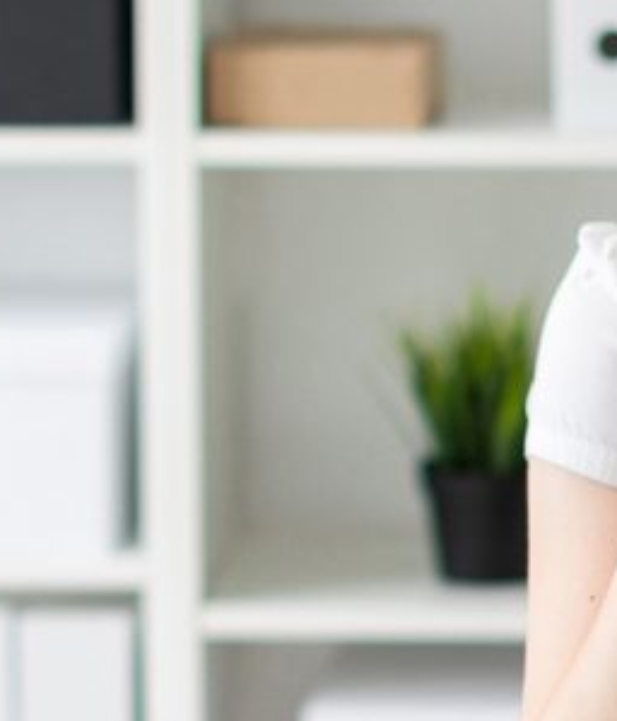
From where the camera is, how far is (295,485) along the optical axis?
15.5ft

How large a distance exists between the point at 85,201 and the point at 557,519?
2384mm

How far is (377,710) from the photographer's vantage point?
4.23 m

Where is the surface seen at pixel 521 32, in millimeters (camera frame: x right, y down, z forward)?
(229, -351, 4580)

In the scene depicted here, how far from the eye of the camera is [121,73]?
4.14 meters

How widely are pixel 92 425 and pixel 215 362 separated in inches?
9.2

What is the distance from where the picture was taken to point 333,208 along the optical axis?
4641 mm

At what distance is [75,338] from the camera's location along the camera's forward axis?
4.18 meters

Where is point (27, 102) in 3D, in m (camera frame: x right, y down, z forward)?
(-0.27, -0.25, 4.14)

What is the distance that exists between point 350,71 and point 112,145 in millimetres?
243

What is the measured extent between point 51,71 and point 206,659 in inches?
24.9

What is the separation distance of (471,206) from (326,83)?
511 mm

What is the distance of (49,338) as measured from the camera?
418 centimetres

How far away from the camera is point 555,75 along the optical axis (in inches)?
164

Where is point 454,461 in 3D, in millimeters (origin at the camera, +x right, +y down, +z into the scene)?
(147, 102, 4317)

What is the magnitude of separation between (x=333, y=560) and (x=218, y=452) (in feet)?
0.60

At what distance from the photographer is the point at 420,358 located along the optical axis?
4325 mm

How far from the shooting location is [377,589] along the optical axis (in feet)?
14.2
